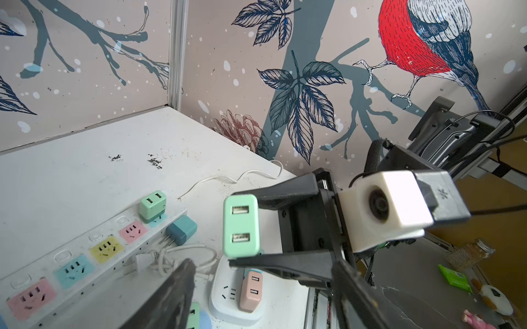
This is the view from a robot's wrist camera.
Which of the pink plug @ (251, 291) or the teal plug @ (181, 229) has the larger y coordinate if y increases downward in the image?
The pink plug
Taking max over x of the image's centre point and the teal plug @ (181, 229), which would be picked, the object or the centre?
The centre
